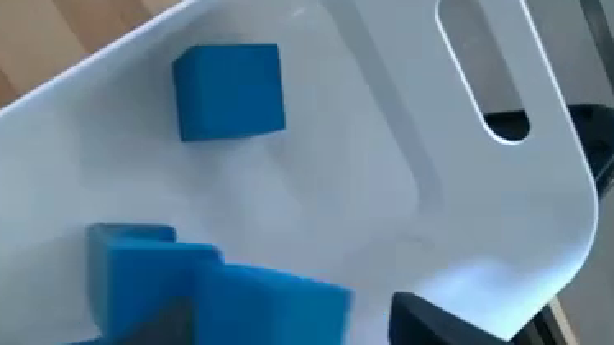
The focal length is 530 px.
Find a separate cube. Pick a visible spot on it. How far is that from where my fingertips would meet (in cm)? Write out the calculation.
Where the fingertips would meet: pixel (299, 315), depth: about 10.9 cm
Separate cube: pixel (229, 89), depth: about 17.6 cm
Ahead = object depth - fingertip depth = 17.6 - 10.9 = 6.7 cm
Right of the fingertips: about -1.7 cm
Down from the fingertips: about -6.3 cm
Total distance = sqrt(ahead^2 + right^2 + down^2) = sqrt(6.7^2 + (-1.7)^2 + (-6.3)^2) = 9.4 cm
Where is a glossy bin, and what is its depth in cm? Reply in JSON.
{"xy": [434, 158], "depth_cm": 22.8}
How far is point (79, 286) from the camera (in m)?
0.195
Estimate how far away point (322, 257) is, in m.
0.230
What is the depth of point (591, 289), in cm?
158.7
